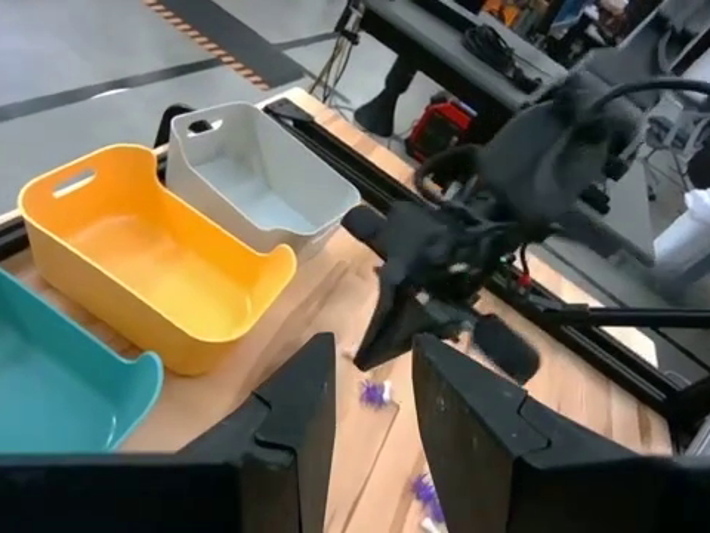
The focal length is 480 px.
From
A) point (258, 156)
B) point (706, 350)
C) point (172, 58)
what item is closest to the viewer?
point (258, 156)

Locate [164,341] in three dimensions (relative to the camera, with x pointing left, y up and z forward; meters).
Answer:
(0.144, -0.056, 0.354)

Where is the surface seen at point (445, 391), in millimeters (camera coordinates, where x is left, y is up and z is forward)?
(-15, -21, 83)

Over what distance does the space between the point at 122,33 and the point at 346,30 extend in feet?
6.099

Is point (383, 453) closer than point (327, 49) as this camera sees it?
Yes

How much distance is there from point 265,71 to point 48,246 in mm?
2698

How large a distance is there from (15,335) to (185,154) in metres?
0.275

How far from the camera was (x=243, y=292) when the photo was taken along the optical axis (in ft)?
1.561

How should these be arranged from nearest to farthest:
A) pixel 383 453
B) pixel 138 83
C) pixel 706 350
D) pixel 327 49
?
pixel 383 453, pixel 138 83, pixel 706 350, pixel 327 49

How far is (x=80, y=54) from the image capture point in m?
2.091

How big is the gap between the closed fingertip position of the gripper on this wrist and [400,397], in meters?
0.401

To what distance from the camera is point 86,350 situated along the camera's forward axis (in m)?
0.331

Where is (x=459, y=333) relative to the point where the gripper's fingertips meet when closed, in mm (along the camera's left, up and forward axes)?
(-70, -29, 241)

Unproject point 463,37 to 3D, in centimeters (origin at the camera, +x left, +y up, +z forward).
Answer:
(-22.4, 47.4, 100.7)

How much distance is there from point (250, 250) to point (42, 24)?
94.01 inches

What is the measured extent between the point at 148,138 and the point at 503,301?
1707mm

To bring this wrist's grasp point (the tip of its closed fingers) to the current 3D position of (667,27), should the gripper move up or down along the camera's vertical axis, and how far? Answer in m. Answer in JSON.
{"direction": "up", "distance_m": 0.199}

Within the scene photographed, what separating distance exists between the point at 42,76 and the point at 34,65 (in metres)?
0.074

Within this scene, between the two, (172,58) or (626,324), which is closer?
(626,324)

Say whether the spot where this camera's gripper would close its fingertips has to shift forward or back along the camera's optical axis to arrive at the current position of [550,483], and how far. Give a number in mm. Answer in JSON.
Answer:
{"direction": "back", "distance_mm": 57}

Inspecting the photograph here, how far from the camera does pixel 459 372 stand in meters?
0.086

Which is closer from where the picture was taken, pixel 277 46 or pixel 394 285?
pixel 394 285

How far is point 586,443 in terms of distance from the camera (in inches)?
2.43

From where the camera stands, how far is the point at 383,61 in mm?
3615

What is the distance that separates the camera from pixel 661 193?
3924 mm

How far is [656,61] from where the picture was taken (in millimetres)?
369

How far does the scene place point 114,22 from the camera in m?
2.393
